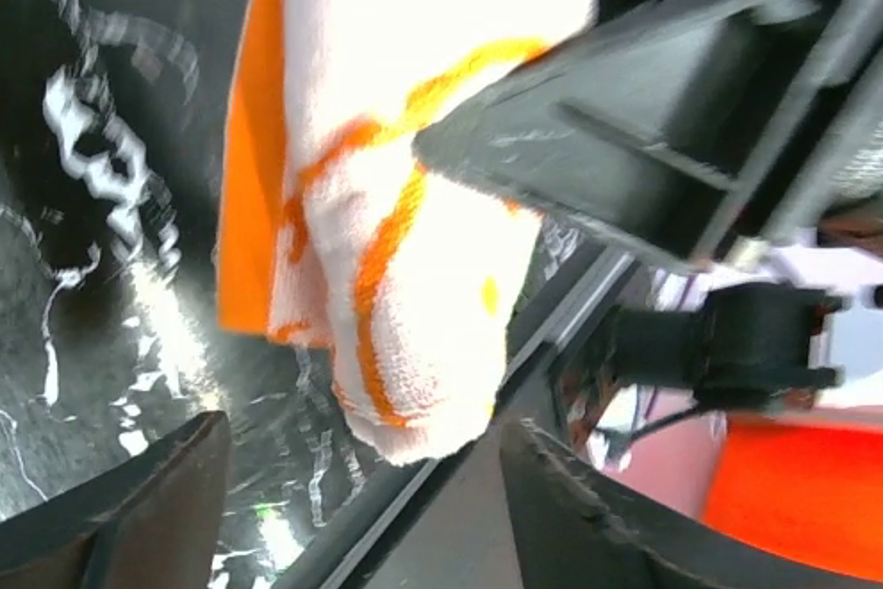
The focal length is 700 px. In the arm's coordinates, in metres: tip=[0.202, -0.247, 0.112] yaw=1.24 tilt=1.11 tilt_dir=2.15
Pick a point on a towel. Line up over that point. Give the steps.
Towel: at (389, 11)
Where the gripper would land: (87, 380)
Offset right in the image ≈ -0.007 m (measured in the arm's xy plane; from this camera angle, the point appears right of the landing spot)
Offset up in the image ≈ 0.083 m
Image right, in the arm's axes = (cos(yaw), sin(yaw)) = (cos(1.24), sin(1.24)) = (0.325, 0.946)
Image up, in the arm's axes = (-sin(yaw), cos(yaw)) = (-0.946, 0.325)
Move = offset right × image right + offset up × image up = -0.007 × (0.325, 0.946) + 0.083 × (-0.946, 0.325) = (-0.081, 0.020) m
New position = tip + move = (0.202, -0.247) + (-0.081, 0.020) = (0.121, -0.227) m
Length of the move = √((-0.081)² + 0.020²) = 0.083 m
Already lined up (within 0.02 m)? 0.083 ≥ 0.02, so no
